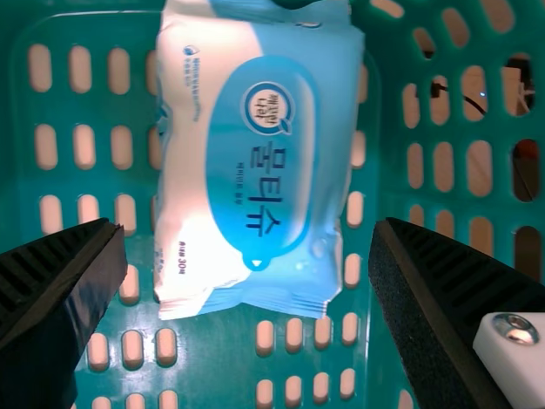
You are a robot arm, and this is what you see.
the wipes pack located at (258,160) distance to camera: 5.4 inches
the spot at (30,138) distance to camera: 6.4 inches
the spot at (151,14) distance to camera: 6.4 inches
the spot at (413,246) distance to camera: 3.9 inches
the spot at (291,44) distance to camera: 5.2 inches
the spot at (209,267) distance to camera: 5.7 inches
